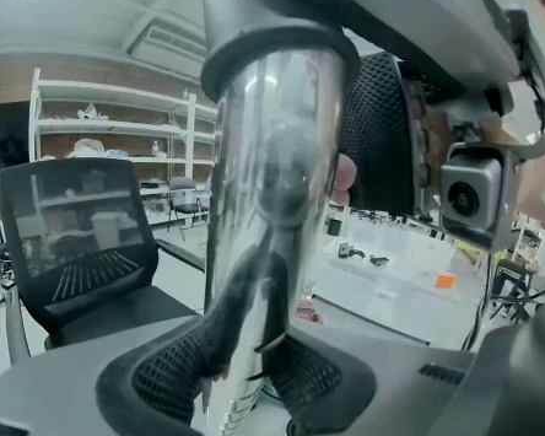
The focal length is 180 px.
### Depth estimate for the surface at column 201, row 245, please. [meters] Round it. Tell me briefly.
The range from the camera to the surface at column 201, row 245 is 2.22 meters.

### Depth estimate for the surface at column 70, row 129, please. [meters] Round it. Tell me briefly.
The range from the camera to the surface at column 70, row 129 is 1.41 meters.

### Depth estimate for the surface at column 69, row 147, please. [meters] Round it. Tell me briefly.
The range from the camera to the surface at column 69, row 147 is 1.51 meters.

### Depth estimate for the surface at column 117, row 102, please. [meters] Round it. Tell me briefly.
The range from the camera to the surface at column 117, row 102 is 1.89 meters.

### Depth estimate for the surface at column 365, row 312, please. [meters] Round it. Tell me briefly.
The range from the camera to the surface at column 365, row 312 is 1.37 meters.

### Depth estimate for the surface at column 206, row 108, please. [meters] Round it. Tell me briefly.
The range from the camera to the surface at column 206, row 108 is 2.72 meters.

